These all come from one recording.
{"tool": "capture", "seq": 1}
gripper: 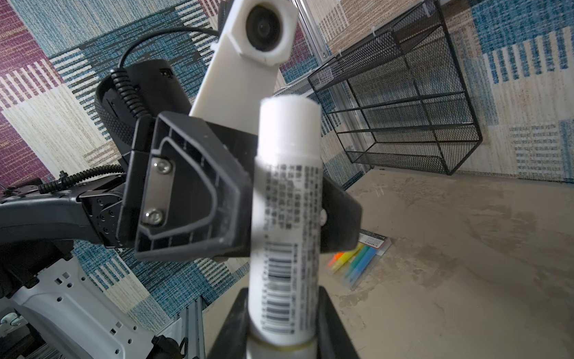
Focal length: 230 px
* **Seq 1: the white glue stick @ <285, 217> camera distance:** 7 cm.
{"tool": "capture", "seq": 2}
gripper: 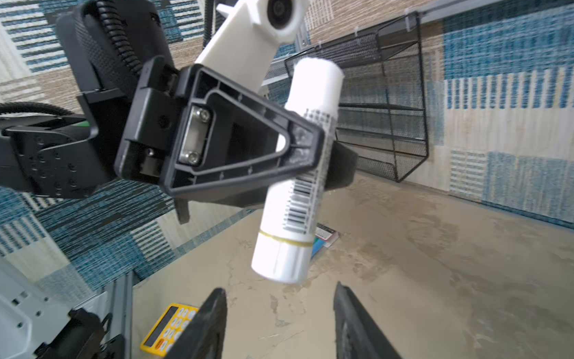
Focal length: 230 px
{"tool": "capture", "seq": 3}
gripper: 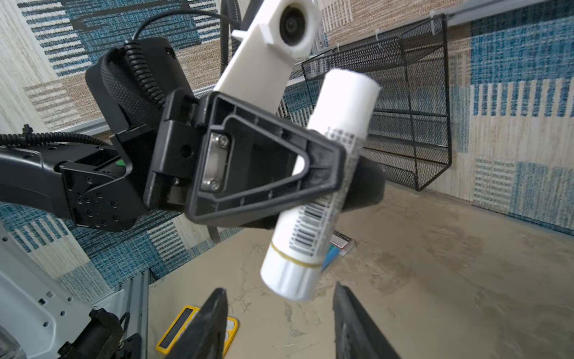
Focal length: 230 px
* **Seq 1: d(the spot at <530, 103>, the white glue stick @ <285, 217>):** 60 cm.
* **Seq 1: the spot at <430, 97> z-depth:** 52 cm.
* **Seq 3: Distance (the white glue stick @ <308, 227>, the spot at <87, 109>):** 66 cm.
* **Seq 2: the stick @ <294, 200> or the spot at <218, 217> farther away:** The spot at <218, 217>.
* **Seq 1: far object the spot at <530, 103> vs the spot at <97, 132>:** The spot at <97, 132>.
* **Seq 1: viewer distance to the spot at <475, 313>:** 34 cm.
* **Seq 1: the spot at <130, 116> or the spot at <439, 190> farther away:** The spot at <439, 190>.
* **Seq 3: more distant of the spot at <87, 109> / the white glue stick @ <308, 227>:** The spot at <87, 109>.
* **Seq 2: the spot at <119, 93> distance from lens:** 17 cm.
